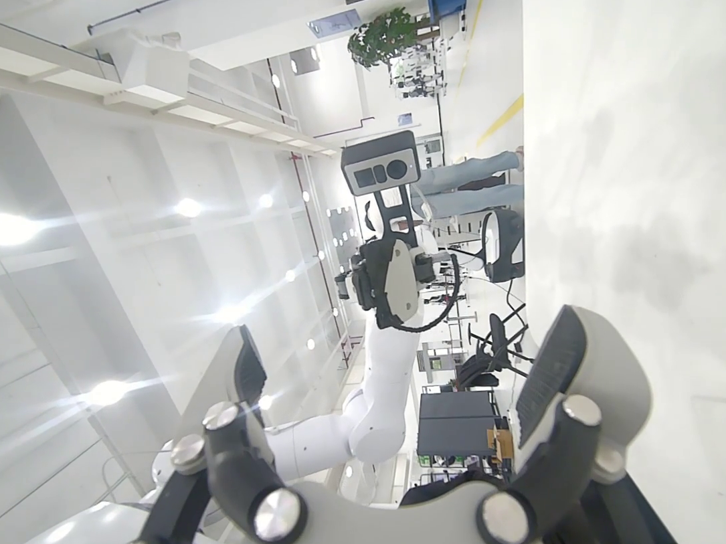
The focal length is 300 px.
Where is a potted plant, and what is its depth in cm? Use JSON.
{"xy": [382, 39], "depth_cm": 434.4}
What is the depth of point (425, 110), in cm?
582.8
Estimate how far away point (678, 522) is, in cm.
19.7
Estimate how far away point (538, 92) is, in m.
0.38
